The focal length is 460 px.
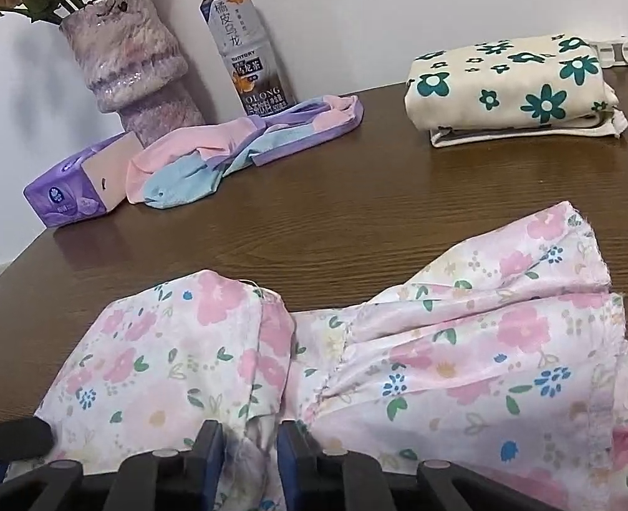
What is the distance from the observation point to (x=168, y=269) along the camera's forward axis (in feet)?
1.08

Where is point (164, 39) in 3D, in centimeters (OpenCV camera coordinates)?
(-18.2, -28.8, 54.3)

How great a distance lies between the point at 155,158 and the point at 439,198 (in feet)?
1.10

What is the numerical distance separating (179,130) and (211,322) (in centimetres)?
39.7

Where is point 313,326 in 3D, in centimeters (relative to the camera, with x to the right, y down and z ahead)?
(0.0, 2.9, 18.8)

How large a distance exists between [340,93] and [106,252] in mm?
366

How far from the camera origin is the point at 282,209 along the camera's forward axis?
0.35 m

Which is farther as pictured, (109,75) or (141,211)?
(109,75)

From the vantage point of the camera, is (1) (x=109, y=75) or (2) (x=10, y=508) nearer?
(2) (x=10, y=508)

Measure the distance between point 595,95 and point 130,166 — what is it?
0.47 meters

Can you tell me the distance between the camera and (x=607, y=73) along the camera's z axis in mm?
409

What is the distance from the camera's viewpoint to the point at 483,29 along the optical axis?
1.619 ft

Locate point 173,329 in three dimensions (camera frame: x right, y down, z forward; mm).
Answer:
(-57, 30, 184)

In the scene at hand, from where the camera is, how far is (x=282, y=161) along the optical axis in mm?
433

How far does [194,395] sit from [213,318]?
0.114 ft

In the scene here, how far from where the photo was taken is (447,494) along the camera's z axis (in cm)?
7.6

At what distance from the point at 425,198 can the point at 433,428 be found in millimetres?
200

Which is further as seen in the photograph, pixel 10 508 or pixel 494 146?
pixel 494 146

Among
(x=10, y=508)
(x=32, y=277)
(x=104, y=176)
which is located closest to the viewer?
(x=10, y=508)

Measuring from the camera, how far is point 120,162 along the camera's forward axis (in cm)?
50.1

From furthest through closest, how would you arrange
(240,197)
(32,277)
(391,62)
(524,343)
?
1. (391,62)
2. (32,277)
3. (240,197)
4. (524,343)

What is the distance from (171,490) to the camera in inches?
3.28

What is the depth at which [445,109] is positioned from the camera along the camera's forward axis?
0.33 m
